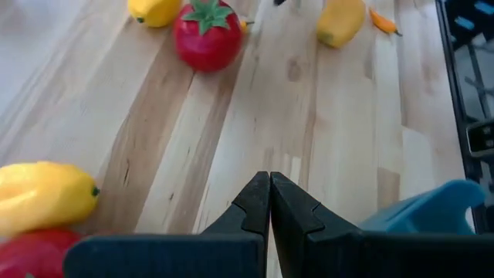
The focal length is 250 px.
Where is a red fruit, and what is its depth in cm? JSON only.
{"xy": [206, 28], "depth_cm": 21.3}
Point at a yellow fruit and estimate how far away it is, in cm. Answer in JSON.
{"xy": [49, 191], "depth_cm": 15.4}
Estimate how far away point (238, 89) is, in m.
0.27
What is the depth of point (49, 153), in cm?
20.0
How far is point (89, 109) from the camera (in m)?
0.22
